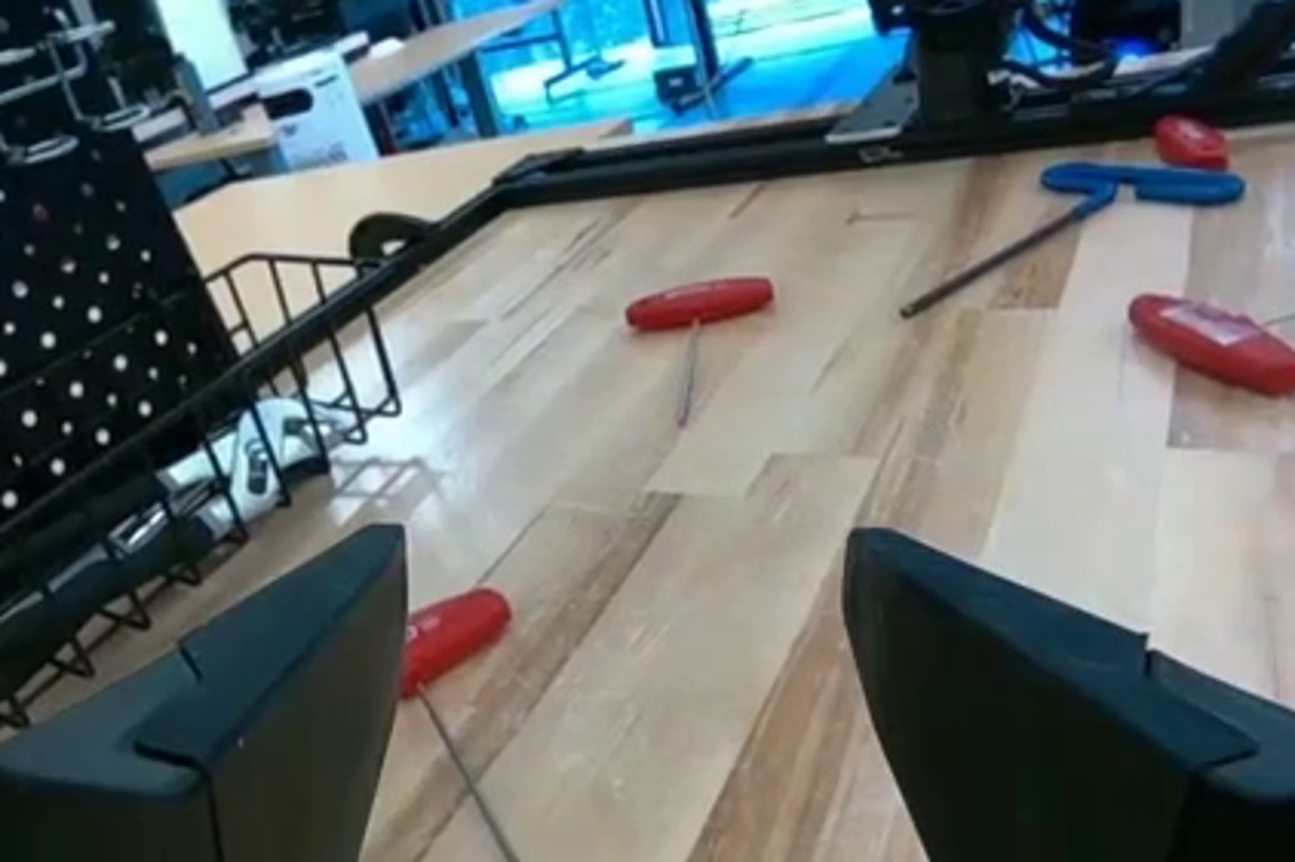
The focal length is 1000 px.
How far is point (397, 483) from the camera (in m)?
0.472
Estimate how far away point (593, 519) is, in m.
0.394
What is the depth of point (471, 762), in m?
0.299
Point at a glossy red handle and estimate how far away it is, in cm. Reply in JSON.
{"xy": [725, 299], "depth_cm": 52.0}
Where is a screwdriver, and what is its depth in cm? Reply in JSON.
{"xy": [1216, 342], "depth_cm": 35.0}
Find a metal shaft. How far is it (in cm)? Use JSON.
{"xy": [501, 838], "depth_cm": 27.1}
